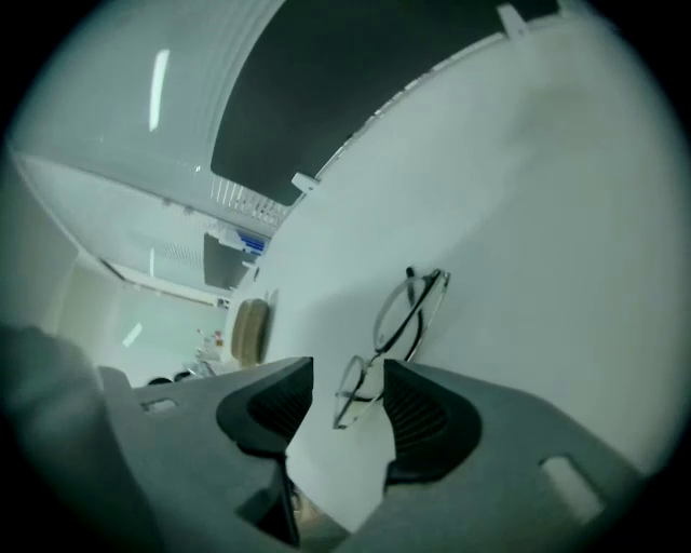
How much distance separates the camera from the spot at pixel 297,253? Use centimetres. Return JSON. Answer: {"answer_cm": 33.5}
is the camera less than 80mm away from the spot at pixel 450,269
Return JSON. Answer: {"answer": false}
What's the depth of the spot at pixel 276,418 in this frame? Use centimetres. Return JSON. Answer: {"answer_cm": 5.2}
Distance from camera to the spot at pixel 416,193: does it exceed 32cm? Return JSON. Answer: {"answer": false}
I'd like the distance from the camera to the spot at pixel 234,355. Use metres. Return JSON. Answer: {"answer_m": 0.292}
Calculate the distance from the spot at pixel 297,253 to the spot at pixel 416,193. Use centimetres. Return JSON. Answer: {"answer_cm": 26.1}
